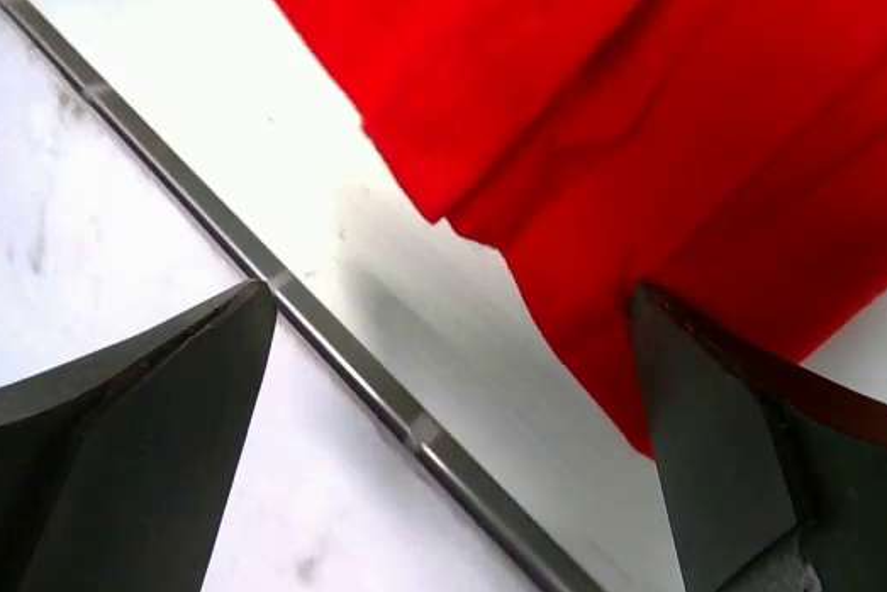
| the metal strip located at (506,521) left/right of gripper | right |
| the cloth located at (691,50) side-to-side offset relative to the gripper | right: 48 millimetres |
| the cloth located at (691,50) along-axis offset from the gripper tips | 27 millimetres |
